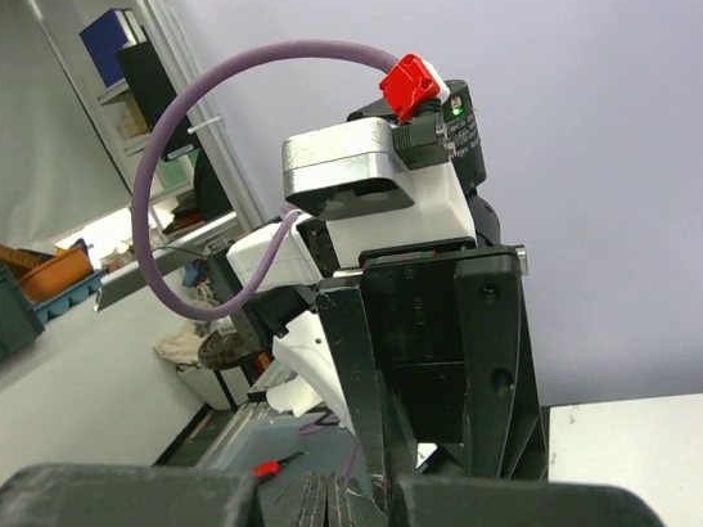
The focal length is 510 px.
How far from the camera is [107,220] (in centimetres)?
229.5

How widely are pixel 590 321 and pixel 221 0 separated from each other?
25.52 inches

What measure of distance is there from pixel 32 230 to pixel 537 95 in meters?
2.115

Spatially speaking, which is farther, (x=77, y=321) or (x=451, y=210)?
(x=77, y=321)

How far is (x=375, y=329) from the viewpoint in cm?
20.2

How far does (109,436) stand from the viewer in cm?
212.1

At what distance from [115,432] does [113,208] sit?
1.011 metres

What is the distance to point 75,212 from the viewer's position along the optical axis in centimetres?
218.7

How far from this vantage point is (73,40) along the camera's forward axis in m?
2.198

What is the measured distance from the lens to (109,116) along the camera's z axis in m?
2.270

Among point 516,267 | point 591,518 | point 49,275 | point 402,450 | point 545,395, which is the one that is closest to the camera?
point 591,518

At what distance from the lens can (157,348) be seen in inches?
92.66

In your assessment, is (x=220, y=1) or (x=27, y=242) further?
(x=27, y=242)

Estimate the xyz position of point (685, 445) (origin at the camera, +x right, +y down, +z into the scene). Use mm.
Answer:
(350, 191, 549)

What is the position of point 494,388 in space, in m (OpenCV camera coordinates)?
(0.049, 0.043, 0.179)

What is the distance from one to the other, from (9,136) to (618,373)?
230.2 centimetres

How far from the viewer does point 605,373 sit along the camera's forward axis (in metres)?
0.725

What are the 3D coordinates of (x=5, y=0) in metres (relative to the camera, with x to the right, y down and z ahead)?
(-1.492, -1.134, 2.058)

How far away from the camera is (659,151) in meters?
0.579

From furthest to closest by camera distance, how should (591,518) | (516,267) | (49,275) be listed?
1. (49,275)
2. (516,267)
3. (591,518)

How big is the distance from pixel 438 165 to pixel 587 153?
0.483m

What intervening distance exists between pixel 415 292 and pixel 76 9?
8.571 feet

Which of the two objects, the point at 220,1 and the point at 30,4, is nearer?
the point at 220,1
